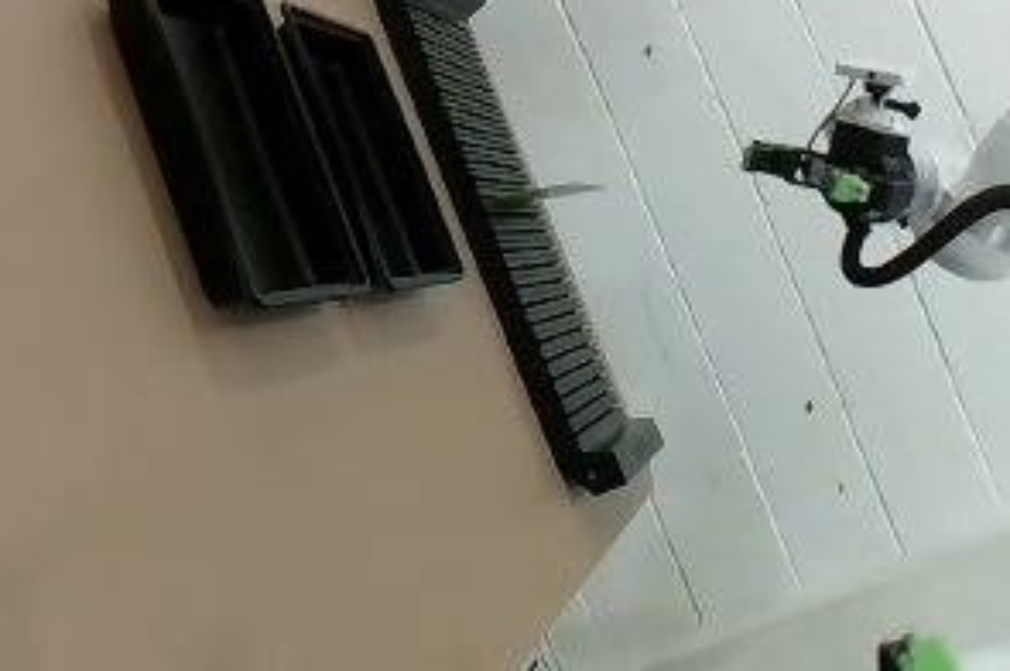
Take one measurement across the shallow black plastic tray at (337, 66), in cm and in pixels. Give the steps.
Actual span ≈ 19.0 cm
Edge pixels: (317, 14), (426, 284)
Apparent span = √((426 - 317)² + (284 - 14)²) = 291 px
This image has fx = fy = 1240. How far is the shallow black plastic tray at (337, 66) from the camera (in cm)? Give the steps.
Depth = focal length · actual span / apparent span = 1240 · 19.0 / 291 = 81.0 cm
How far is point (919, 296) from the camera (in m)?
2.051
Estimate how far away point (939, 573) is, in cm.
204.9
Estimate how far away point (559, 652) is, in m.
2.219
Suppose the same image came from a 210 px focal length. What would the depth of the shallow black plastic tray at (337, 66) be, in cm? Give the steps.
Depth = focal length · actual span / apparent span = 210 · 19.0 / 291 = 13.7 cm
